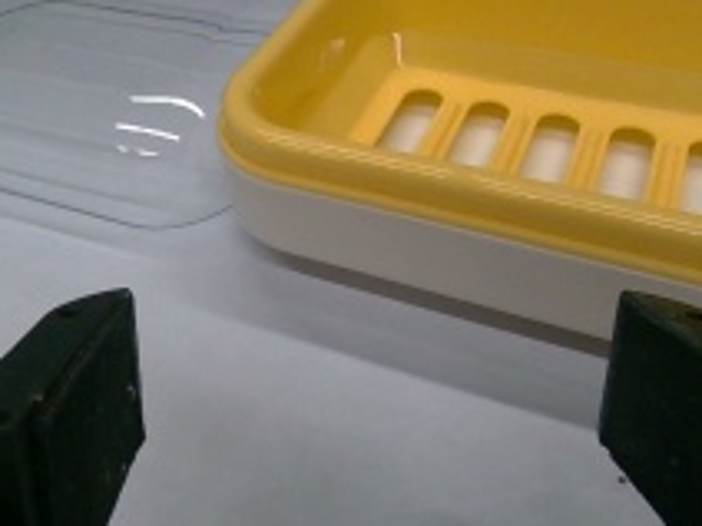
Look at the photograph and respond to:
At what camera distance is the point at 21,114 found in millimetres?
212

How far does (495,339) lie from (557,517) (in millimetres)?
38

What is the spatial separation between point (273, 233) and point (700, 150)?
10.4 cm

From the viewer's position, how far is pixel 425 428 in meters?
0.133

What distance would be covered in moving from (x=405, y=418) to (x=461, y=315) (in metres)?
0.027

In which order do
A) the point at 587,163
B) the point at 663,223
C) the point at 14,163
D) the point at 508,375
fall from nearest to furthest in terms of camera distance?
the point at 663,223 < the point at 508,375 < the point at 587,163 < the point at 14,163

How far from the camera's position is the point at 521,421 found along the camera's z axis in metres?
0.134

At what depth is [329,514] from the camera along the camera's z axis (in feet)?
0.399

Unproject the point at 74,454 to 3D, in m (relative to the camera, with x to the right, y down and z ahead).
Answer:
(-0.029, 0.020, 0.072)

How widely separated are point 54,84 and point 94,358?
0.170 m

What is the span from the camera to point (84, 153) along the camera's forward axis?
197 millimetres

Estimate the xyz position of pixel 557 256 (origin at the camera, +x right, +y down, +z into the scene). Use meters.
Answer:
(0.035, -0.001, 0.124)

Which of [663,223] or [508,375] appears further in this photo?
[508,375]

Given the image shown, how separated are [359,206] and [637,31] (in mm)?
93

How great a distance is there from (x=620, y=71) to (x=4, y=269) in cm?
15.7

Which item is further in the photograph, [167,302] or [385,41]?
[385,41]

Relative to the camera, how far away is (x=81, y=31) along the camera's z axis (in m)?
0.245

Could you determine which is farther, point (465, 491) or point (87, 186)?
point (87, 186)

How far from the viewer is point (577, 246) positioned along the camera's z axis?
12.3 centimetres

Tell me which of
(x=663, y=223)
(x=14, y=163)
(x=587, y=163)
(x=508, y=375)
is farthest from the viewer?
(x=14, y=163)

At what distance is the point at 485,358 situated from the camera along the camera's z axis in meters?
0.144

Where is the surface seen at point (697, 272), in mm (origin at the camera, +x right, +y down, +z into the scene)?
(55, 2, 117)

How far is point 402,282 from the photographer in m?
0.148
